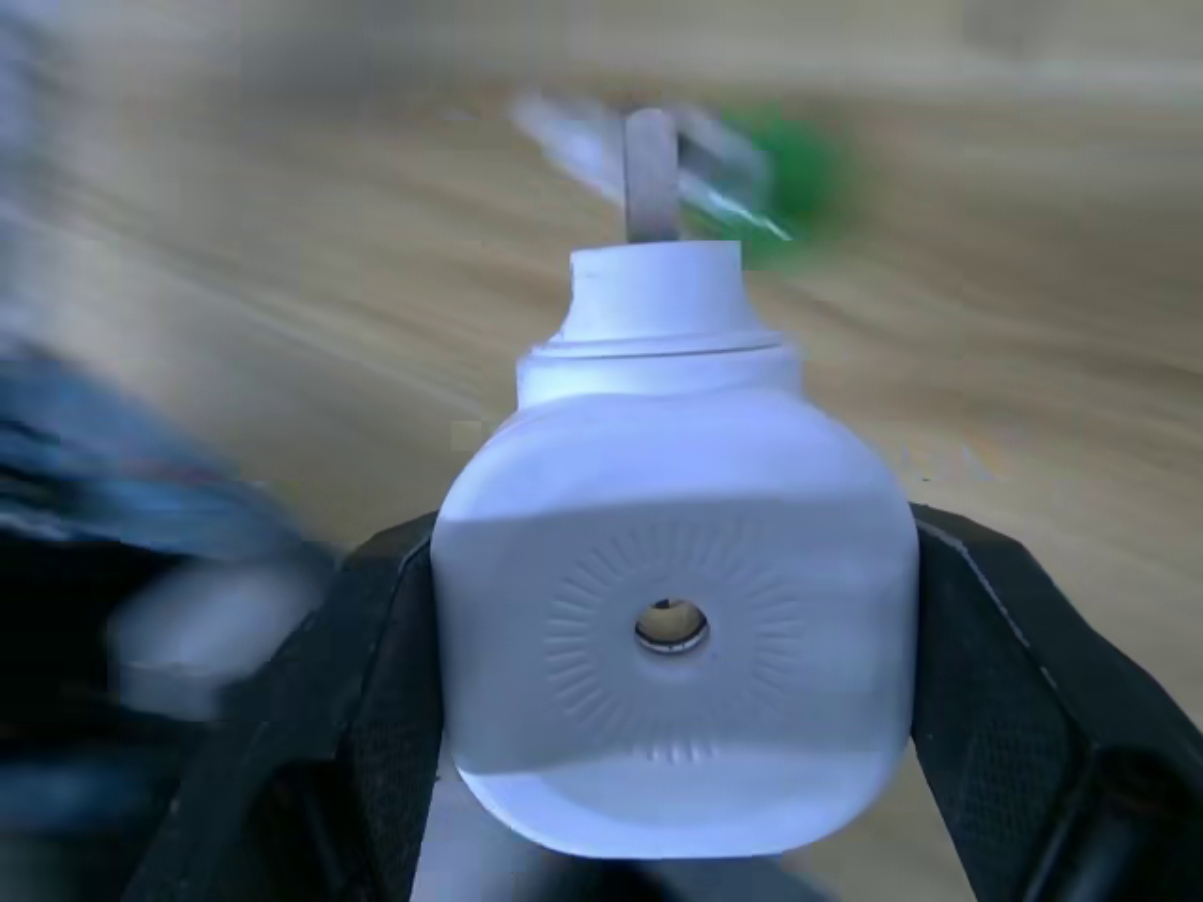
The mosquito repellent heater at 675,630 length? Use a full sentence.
Based on the photo, the length of the mosquito repellent heater at 675,630 is estimated at 8.6 cm.

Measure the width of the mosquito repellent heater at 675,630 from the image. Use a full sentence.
The mosquito repellent heater at 675,630 is approximately 5.0 cm in width.

